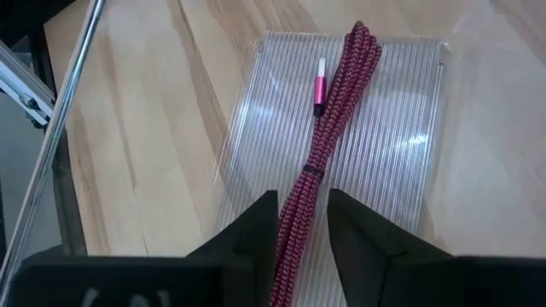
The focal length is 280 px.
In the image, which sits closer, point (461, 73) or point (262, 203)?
point (262, 203)

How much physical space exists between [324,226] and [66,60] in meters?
0.287

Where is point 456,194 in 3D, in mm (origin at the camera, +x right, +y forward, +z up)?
(95, 144, -20)

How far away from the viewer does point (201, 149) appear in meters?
0.197

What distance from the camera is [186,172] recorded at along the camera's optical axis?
19.7 centimetres

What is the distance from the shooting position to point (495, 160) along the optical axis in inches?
5.55

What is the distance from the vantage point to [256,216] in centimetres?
7.8

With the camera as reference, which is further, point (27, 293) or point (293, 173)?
point (293, 173)

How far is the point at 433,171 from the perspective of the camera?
149 millimetres

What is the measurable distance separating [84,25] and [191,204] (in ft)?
0.711

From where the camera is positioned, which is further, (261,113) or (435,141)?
(261,113)

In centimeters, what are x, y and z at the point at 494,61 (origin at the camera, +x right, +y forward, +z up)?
(12.0, 14.9, 5.2)

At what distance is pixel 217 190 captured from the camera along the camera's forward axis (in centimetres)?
18.7

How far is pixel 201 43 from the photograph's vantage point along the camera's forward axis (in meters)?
0.215

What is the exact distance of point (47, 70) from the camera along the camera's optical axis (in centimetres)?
26.9

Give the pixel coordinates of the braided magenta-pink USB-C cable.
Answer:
(328, 149)

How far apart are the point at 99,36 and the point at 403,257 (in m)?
0.306

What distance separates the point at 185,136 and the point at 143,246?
0.282 feet

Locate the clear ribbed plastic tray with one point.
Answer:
[409, 184]
